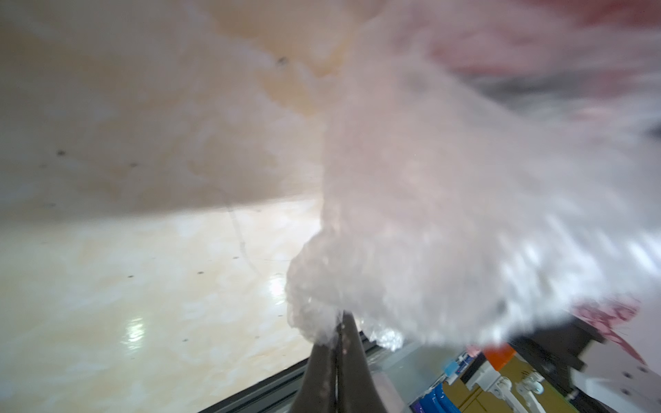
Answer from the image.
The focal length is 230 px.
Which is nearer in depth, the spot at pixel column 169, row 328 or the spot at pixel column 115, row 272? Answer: the spot at pixel column 115, row 272
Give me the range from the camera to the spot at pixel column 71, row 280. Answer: 3.6 inches
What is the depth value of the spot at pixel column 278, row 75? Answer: 3.7 inches
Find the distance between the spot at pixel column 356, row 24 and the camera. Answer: 4.0 inches
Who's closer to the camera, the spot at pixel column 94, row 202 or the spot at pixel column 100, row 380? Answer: the spot at pixel column 94, row 202
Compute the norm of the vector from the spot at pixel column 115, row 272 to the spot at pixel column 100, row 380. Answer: 2.6 inches
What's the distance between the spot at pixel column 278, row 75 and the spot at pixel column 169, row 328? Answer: 5.3 inches
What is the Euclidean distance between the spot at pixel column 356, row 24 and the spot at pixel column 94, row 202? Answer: 4.8 inches
